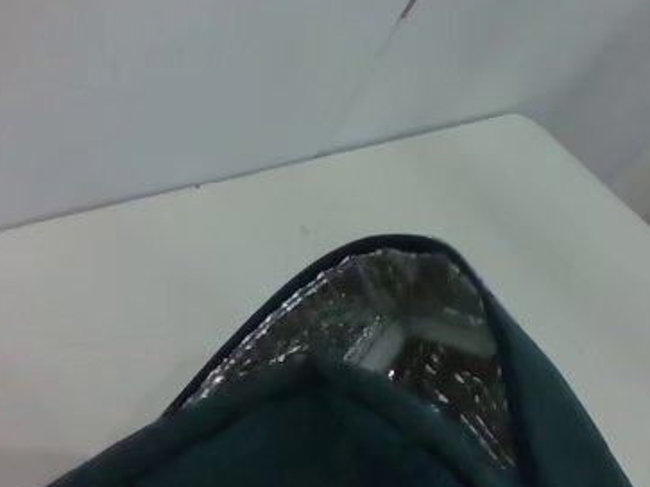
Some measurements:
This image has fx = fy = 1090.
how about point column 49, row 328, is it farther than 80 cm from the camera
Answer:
nope
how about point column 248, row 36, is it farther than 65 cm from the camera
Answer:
nope
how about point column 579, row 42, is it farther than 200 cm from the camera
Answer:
nope
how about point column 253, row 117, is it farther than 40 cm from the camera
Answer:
yep
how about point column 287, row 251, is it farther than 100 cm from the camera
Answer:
nope
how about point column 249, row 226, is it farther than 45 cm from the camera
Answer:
yep
